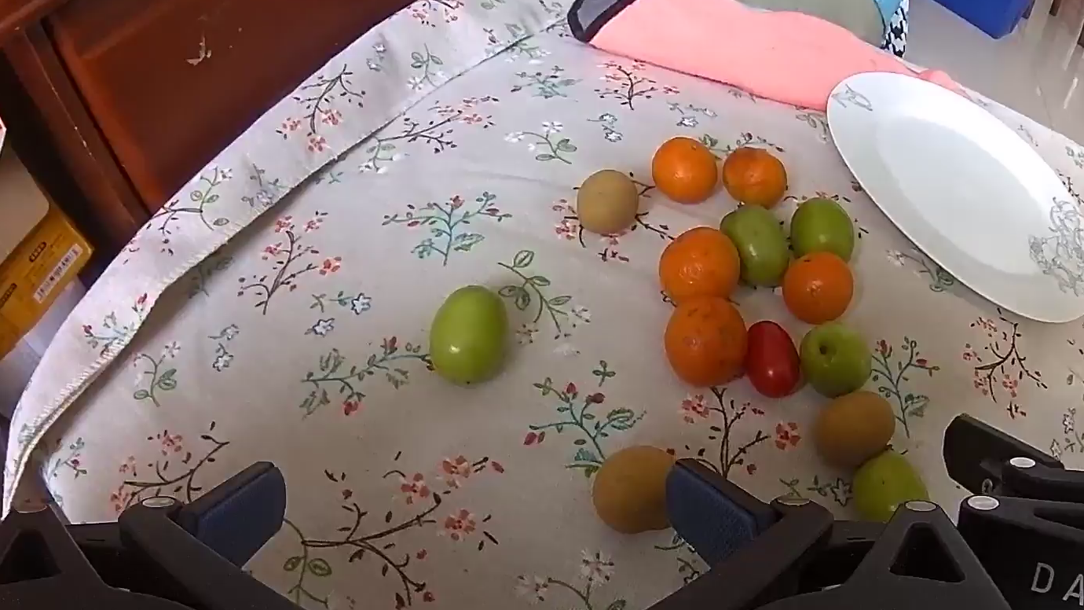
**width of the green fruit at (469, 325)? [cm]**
2.7 centimetres

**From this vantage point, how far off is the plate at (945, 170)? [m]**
0.259 metres

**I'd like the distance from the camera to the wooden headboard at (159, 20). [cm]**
23.0 centimetres

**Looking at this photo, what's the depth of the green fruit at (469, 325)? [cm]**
20.5 centimetres

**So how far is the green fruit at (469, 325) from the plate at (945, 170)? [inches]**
11.8 inches

